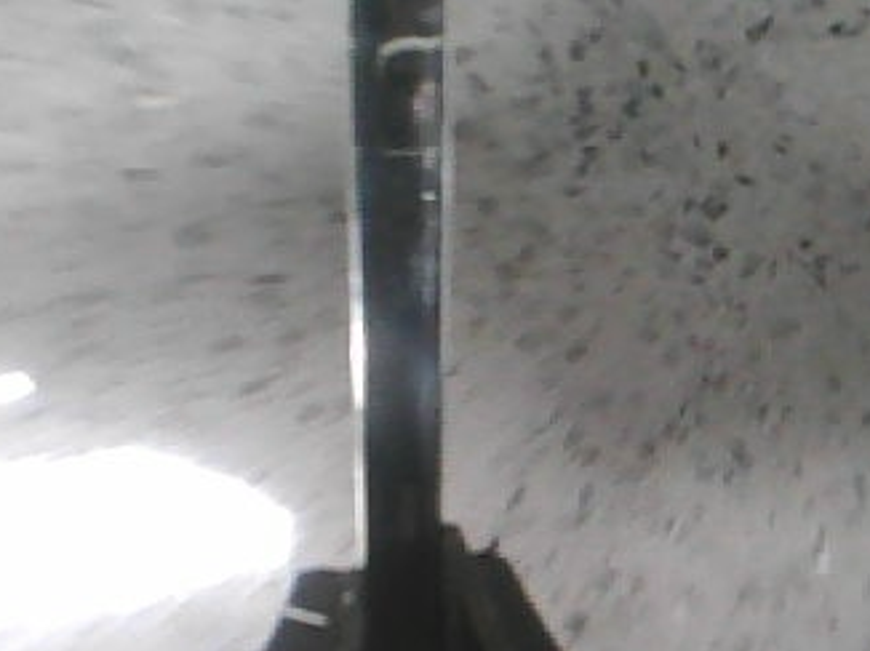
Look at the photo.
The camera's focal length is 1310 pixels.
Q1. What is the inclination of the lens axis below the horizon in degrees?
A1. 78

